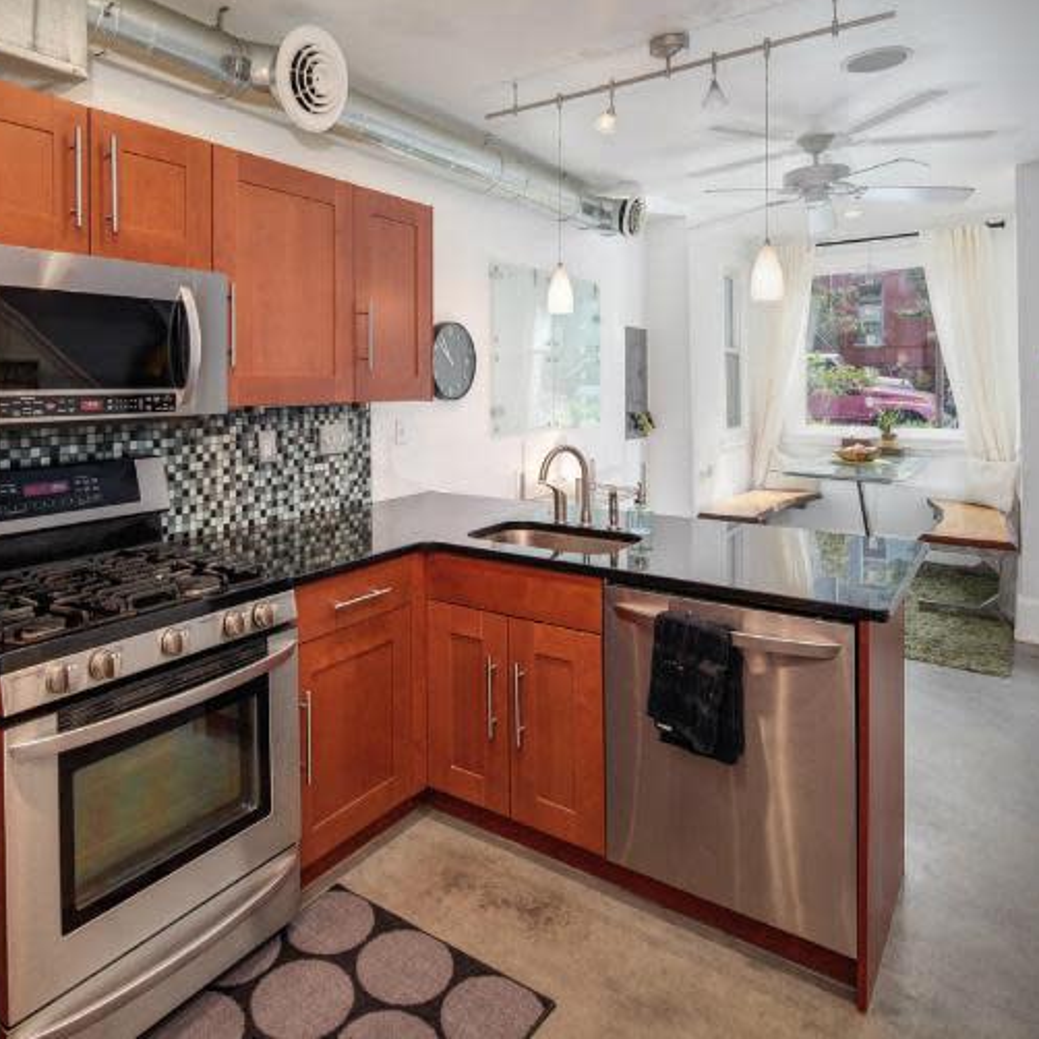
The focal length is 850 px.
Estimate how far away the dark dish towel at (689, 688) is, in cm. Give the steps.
Edges: (696, 616), (695, 756)
Real size ≈ 34.7 cm
Size in the image = √((696 - 695)² + (756 - 616)²) = 140 px
Distance from the camera = focal length × real size / size in the image = 850 × 34.7 / 140 = 210.7 cm
